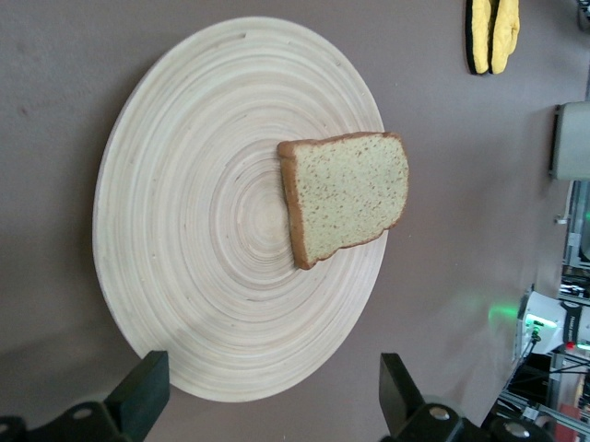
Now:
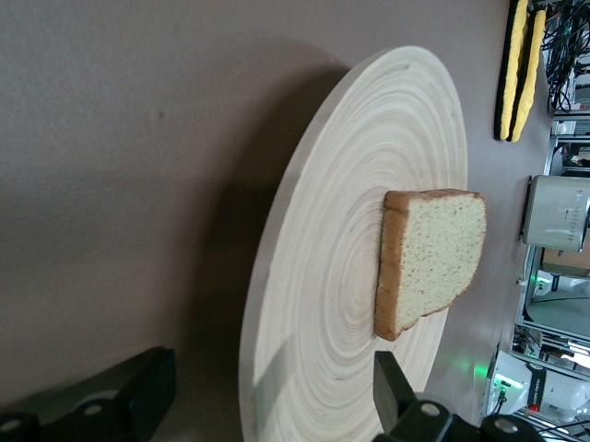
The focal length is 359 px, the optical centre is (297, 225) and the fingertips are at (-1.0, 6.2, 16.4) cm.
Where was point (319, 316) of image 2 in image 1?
[212, 247]
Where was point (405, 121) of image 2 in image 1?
[276, 79]
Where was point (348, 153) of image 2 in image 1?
[199, 116]
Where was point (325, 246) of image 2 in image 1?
[204, 192]
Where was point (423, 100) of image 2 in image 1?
[290, 58]
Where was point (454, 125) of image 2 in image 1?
[345, 73]
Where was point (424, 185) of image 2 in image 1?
[330, 132]
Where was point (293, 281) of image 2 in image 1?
[159, 218]
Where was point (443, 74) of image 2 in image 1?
[302, 31]
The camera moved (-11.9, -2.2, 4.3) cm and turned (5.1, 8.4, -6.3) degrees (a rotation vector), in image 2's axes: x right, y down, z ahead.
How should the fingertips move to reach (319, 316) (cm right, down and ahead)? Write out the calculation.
In image 1: (212, 247)
Lens distortion: small
Without the rotation = (212, 247) rotated by (-5.1, -8.4, 6.3) degrees = (149, 268)
Disparity in x = 149 − 319 = -170 px
Pixels from centre = 149 − 297 = -148 px
Depth = (focal length × move right − pixels from centre × move ahead) ÷ disparity = (359 × (-11.9) − (-148) × 4.3) ÷ (-170) = (-4272.1 − (-636.4)) ÷ (-170) = -3635.7 ÷ (-170) = 21.4 cm
Right of the camera = (x − centre x) × depth ÷ focal length = (319 − 297) × 21.4 ÷ 359 = 1.3 cm
Down from the camera = (y − centre y) × depth ÷ focal length = (316 − 225) × 21.4 ÷ 359 = 5.4 cm
Offset = (right, down, depth) − fingertips = (1.3, 5.4, 21.4) − (-1.0, 6.2, 16.4) = (2.3, -0.8, 5.0) cm
Between the fingers? no
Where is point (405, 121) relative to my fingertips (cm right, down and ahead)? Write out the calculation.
In image 1: (276, 79)
Lens distortion: small
Without the rotation = (276, 79) rotated by (-5.1, -8.4, 6.3) degrees = (238, 109)
Disparity in x = 238 − 405 = -167 px
Pixels from centre = 238 − 297 = -59 px
Depth = (focal length × move right − pixels from centre × move ahead) ÷ disparity = (359 × (-11.9) − (-59) × 4.3) ÷ (-167) = (-4272.1 − (-253.7)) ÷ (-167) = -4018.4 ÷ (-167) = 24.1 cm
Right of the camera = (x − centre x) × depth ÷ focal length = (405 − 297) × 24.1 ÷ 359 = 7.3 cm
Down from the camera = (y − centre y) × depth ÷ focal length = (121 − 225) × 24.1 ÷ 359 = -7.0 cm
Offset = (right, down, depth) − fingertips = (7.3, -7.0, 24.1) − (-1.0, 6.2, 16.4) = (8.3, -13.2, 7.7) cm
Between the fingers? no
